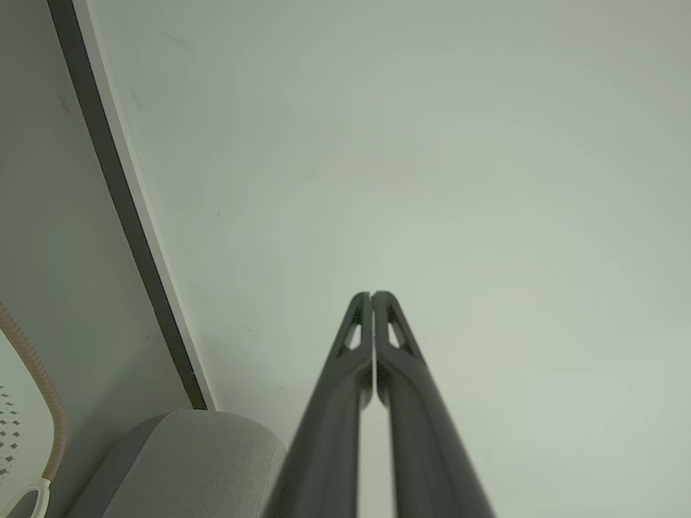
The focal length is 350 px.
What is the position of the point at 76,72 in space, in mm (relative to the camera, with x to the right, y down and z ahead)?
(-434, -303, 582)

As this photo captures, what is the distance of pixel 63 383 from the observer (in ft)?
1.89

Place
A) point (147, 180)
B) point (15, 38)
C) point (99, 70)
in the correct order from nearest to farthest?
point (15, 38) → point (99, 70) → point (147, 180)

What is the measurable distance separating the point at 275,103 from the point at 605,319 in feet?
2.60

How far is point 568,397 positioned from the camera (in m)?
0.84

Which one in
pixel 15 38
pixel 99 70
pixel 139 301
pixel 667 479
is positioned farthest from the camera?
pixel 667 479

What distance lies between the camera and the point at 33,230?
530 mm

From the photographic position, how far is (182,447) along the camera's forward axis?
24.24 inches

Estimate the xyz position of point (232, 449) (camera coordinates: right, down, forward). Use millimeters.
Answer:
(-202, 340, 616)

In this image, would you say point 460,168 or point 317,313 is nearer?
point 460,168

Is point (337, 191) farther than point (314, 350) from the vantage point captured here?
No

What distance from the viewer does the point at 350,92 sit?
1.857 feet

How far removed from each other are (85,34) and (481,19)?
59.7cm

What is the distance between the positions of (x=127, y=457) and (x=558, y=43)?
978 mm

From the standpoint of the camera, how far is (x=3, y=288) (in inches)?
19.09

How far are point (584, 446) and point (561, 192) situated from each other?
0.79 m

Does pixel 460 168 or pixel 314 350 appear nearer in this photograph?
pixel 460 168

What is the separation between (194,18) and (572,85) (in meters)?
0.58

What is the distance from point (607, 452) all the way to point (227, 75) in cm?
132.3

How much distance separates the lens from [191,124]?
0.61 metres

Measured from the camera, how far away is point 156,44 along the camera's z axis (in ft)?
1.83

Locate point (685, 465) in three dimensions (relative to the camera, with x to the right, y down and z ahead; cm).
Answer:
(102.2, 62.2, 92.2)

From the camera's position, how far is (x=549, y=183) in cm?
59.9
